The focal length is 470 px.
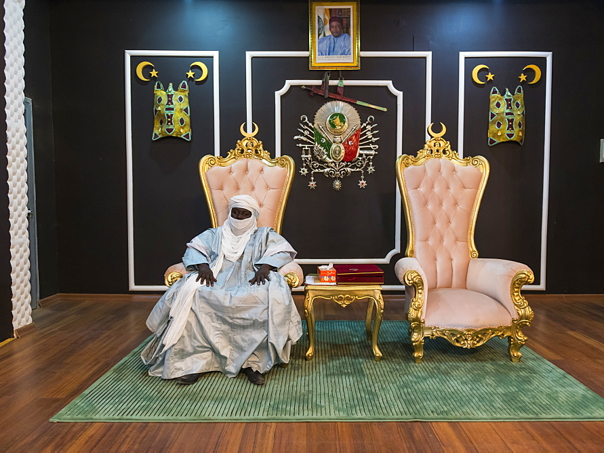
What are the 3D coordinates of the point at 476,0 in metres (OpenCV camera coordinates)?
(1.67, -2.17, 4.48)

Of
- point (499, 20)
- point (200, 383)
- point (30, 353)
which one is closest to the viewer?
point (200, 383)

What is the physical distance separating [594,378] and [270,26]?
3879mm

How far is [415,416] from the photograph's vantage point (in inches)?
84.9

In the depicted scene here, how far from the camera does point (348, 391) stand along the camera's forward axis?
2463mm

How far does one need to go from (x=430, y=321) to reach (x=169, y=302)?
5.09 ft

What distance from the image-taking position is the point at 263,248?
10.0 ft

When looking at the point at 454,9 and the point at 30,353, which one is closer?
the point at 30,353

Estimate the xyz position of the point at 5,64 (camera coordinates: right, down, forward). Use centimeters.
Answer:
(-209, -114, 336)

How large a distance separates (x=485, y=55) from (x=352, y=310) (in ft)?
8.99

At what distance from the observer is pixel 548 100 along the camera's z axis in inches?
177

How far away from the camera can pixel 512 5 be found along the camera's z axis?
14.7 feet

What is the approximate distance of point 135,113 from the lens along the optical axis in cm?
456

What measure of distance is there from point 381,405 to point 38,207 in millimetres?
3655

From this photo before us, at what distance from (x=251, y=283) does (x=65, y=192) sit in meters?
2.80

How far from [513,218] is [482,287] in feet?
5.86

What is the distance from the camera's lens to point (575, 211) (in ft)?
15.0

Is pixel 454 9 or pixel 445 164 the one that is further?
pixel 454 9

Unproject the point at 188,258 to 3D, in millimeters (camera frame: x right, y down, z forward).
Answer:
(-706, 201, 2953)

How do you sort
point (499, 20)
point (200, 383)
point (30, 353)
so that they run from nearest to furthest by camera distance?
point (200, 383) < point (30, 353) < point (499, 20)

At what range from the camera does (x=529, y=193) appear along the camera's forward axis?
455 centimetres

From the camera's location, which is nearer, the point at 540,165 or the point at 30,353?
the point at 30,353

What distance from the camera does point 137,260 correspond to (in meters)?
4.64
